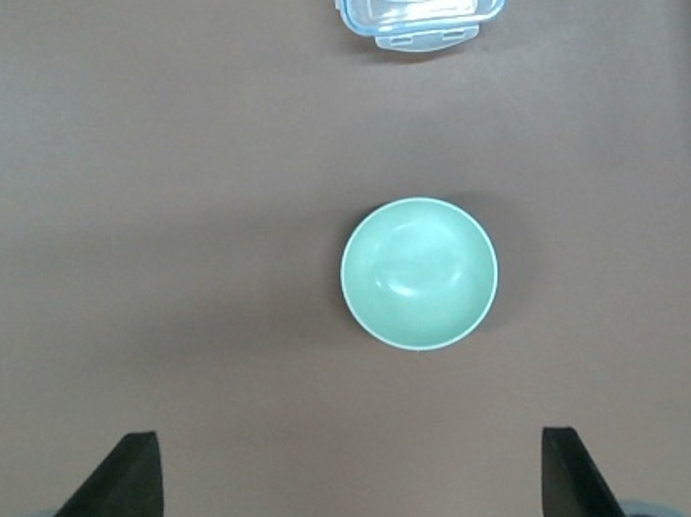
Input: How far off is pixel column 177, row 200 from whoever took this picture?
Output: 61.1 cm
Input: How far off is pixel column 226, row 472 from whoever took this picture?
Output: 66.4 cm
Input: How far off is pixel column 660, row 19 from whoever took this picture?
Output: 52.9 cm
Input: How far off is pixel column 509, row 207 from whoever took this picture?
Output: 58.2 cm
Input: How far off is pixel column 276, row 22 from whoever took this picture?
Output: 56.5 cm
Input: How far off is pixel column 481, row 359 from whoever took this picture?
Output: 61.5 cm
